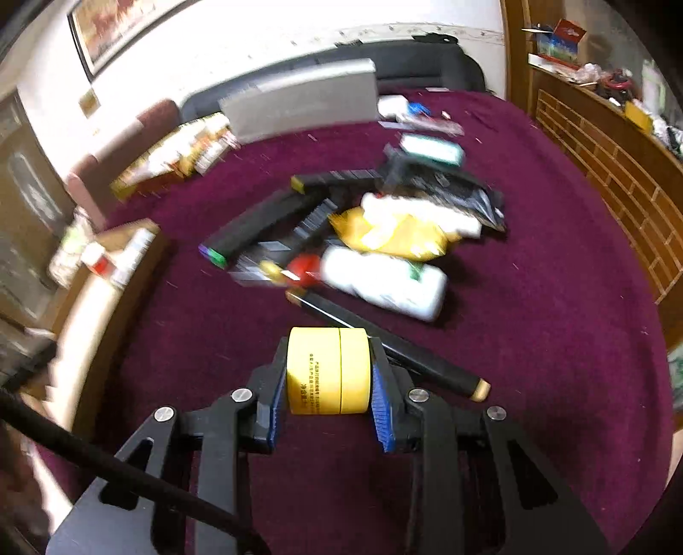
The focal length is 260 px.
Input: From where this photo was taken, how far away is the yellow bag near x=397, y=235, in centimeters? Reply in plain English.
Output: Somewhere near 16.3cm.
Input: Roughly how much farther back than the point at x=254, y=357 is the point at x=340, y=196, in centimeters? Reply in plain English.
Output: Approximately 6.9cm.
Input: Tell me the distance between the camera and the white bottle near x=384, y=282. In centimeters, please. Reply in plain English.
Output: Its depth is about 16.2cm.
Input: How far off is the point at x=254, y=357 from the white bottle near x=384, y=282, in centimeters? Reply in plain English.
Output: Looks like 10.7cm.
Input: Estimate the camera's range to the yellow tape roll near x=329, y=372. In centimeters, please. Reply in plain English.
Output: The camera is 9.8cm from the yellow tape roll near x=329, y=372.
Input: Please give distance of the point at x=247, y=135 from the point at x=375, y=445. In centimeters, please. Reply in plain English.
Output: About 52.2cm.
